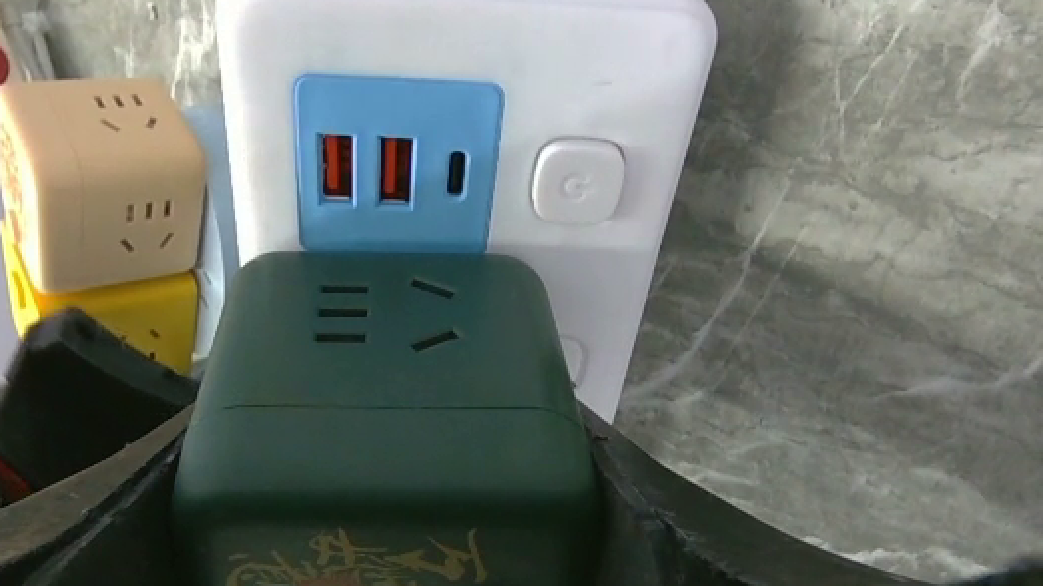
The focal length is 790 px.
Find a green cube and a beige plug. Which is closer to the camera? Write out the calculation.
Green cube: pixel (385, 491), depth ≈ 10.1 cm
Beige plug: pixel (100, 162), depth ≈ 24.8 cm
Depths: 10.1 < 24.8
Closer to the camera: green cube
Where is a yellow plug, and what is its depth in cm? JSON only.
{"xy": [150, 315], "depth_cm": 30.1}
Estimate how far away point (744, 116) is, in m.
0.139
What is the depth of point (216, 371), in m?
0.117
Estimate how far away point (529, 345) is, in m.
0.122
